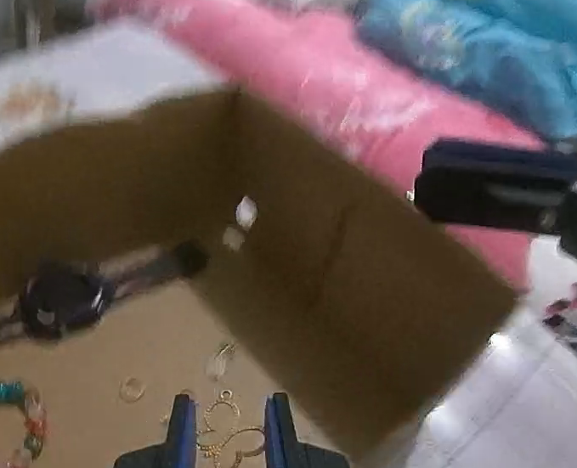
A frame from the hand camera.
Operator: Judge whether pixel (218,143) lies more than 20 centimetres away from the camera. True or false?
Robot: True
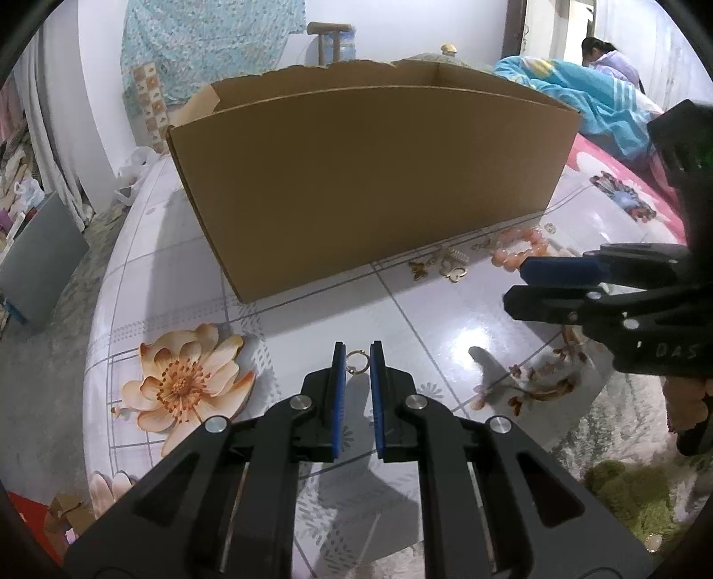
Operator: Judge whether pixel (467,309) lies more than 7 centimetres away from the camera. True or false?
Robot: True
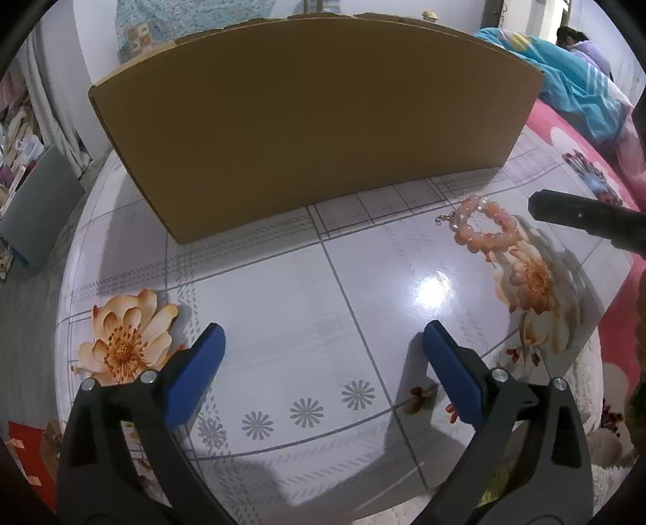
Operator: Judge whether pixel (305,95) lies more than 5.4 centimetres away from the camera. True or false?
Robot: True
